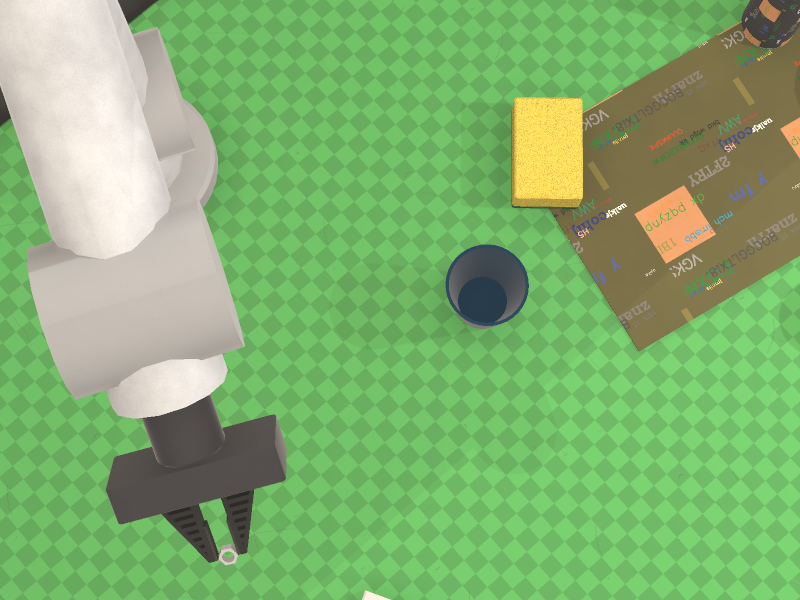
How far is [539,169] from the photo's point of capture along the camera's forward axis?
4.645 ft

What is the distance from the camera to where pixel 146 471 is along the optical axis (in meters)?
1.057

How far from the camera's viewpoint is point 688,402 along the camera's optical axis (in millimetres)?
1416

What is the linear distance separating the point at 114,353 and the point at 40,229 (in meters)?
0.501

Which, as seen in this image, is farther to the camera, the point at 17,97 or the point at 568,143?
the point at 568,143

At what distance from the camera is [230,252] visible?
1.442 metres

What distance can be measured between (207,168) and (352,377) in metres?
0.238

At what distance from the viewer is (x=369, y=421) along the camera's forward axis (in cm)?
141.2

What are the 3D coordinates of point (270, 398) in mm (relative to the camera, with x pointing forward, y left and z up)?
(1416, 121, -92)

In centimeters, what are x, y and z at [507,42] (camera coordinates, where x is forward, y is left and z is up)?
(148.4, -10.5, 25.2)

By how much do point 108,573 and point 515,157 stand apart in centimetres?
53.6

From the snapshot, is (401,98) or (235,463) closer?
(235,463)

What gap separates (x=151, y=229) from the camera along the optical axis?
98.9cm

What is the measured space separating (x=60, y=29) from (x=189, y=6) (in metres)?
0.542

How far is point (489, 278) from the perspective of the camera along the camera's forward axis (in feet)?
4.705

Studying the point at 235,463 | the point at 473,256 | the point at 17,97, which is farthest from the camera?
the point at 473,256

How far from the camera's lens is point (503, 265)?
4.564 ft
